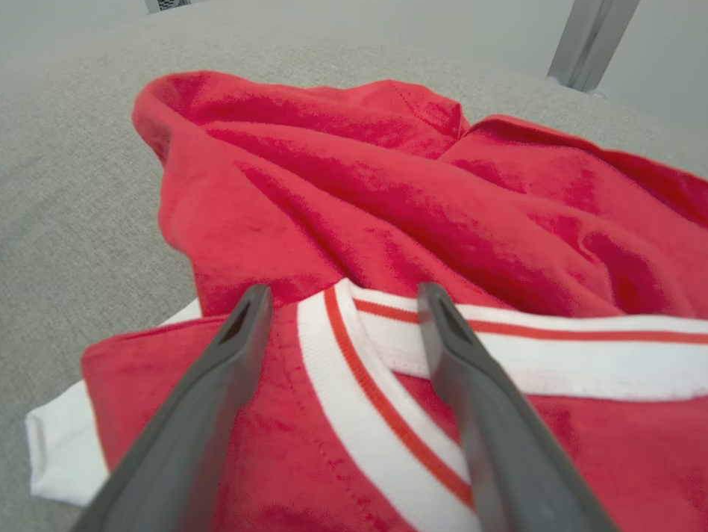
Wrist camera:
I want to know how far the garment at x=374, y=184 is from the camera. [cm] 13.5 cm
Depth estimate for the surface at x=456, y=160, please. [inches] 6.7 in
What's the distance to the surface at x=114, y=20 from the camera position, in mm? 726 mm
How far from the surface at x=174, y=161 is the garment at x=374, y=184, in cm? 7.4 cm
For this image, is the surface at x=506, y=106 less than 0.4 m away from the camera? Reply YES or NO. YES
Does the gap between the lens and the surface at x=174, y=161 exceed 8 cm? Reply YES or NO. YES
